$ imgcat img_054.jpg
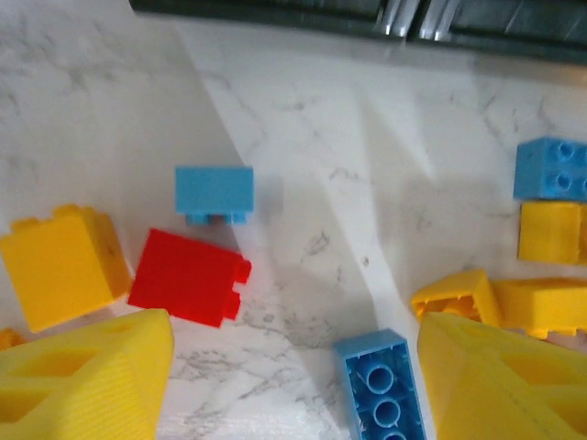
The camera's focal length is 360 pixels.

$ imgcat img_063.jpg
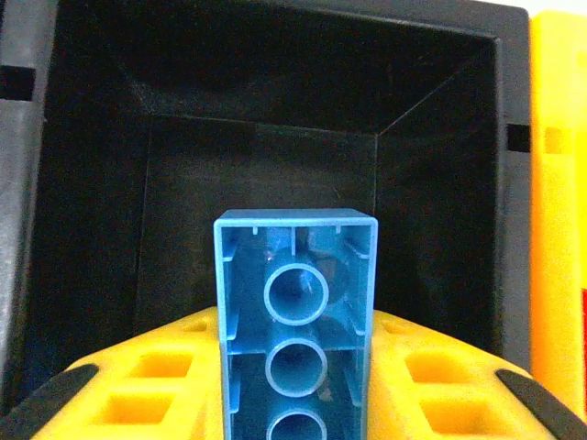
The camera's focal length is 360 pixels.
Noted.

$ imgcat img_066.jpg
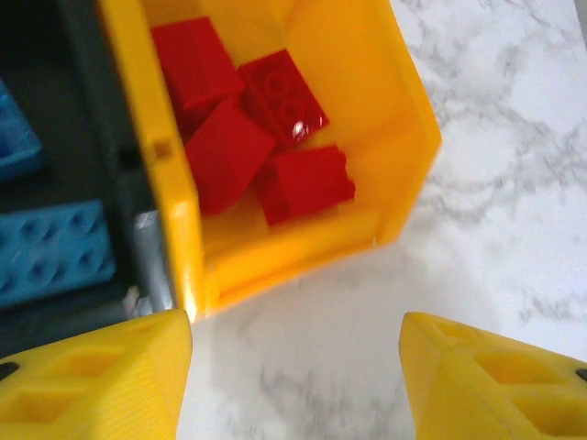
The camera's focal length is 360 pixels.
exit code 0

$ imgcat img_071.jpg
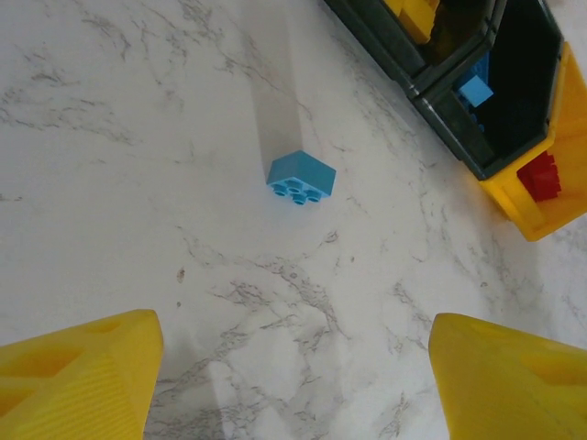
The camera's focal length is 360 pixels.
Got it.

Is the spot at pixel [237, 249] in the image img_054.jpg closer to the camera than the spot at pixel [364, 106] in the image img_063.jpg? No
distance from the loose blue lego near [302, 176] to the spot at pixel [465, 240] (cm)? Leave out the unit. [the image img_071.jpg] 24.3
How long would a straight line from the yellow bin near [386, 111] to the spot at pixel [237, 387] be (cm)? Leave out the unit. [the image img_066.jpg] 15.3
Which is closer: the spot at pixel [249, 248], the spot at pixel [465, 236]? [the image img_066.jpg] spot at pixel [249, 248]
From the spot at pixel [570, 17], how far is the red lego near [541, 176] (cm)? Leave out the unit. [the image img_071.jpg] 29.0
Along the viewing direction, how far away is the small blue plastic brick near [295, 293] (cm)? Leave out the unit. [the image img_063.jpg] 8.6
